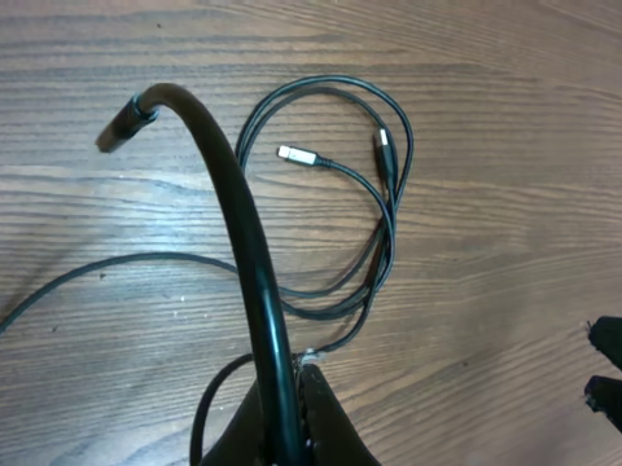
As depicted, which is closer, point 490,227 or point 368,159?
point 368,159

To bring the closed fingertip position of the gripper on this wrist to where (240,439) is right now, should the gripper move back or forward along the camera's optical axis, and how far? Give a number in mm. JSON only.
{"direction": "back", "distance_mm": 35}

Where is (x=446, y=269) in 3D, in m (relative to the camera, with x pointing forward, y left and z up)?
(0.392, -0.124, -0.034)

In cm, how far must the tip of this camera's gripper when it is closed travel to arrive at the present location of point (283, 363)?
3.3

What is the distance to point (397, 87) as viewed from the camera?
37.6cm

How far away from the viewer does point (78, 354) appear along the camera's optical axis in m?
0.24

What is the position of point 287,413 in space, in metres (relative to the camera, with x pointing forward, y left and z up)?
(0.064, 0.004, -0.028)

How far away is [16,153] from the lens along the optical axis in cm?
23.5

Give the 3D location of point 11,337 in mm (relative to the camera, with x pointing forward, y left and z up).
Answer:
(229, 169, -59)

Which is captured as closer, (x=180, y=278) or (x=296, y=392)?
(x=296, y=392)

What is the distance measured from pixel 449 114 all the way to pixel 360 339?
9.00 inches

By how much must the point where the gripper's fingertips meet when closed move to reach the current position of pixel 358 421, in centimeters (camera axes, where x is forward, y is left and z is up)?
(24.2, -4.2, -11.7)

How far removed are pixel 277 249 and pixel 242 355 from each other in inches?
3.13

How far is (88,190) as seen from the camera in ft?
0.83

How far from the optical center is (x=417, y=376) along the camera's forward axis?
0.37 metres

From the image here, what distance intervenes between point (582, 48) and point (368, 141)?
0.36 metres

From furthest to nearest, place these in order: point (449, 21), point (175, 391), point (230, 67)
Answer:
point (449, 21)
point (230, 67)
point (175, 391)

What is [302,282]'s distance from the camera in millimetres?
320

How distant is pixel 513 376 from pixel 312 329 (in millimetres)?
239

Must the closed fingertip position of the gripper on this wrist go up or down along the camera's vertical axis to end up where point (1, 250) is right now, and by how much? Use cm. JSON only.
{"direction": "up", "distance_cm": 2.4}

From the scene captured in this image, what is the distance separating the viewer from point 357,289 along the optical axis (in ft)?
1.13

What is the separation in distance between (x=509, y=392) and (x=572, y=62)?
392mm

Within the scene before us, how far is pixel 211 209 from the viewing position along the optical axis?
0.948 ft

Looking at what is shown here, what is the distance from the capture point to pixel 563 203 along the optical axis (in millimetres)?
485

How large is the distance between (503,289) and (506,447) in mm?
155

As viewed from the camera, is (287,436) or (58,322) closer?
(287,436)

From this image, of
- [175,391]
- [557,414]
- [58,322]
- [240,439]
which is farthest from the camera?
[557,414]
